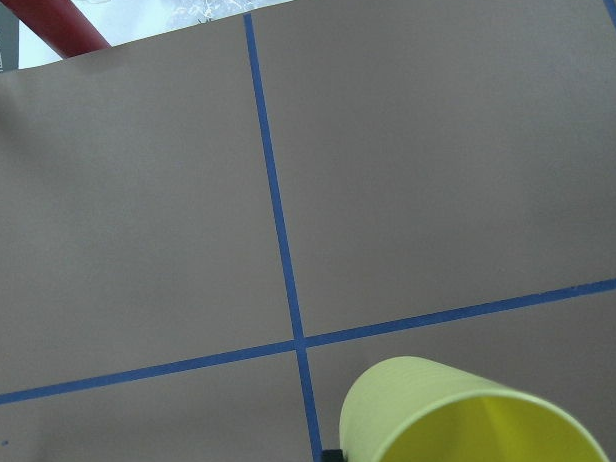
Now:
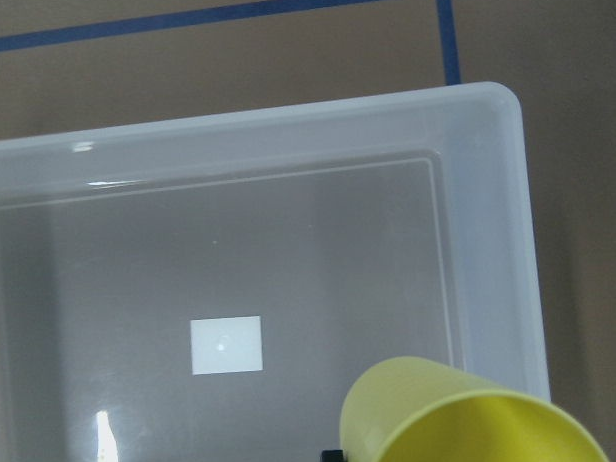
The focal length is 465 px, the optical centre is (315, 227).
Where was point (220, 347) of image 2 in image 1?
out of view
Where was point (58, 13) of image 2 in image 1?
[62, 374]
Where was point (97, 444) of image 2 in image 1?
out of view
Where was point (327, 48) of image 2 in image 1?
[228, 392]
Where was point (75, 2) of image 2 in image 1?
[73, 366]
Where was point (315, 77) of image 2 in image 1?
[220, 413]
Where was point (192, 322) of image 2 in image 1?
out of view
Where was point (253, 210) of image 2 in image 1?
out of view
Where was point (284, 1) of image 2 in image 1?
[201, 360]
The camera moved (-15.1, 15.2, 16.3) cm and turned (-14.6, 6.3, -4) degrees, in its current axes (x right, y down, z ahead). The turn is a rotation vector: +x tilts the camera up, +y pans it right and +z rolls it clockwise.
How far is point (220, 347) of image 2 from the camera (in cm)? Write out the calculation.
In image 1: out of view, so can't triangulate
Depth by eye ~ 29.9 cm
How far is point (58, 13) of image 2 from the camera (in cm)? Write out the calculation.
In image 1: (62, 374)
Lens distortion: small
Without the rotation = (62, 374) rotated by (14.6, -6.3, 4) degrees = (-2, 237)
Shift in y = 237 - 13 = 224 px
Pixels from centre = 237 - 227 = 10 px
Depth = (focal length * move down - pixels from centre * move ahead) / shift = (465 * 15.2 - 10 * 16.3) / 224 = (7068 - 163) / 224 = 6905 / 224 = 30.8 cm
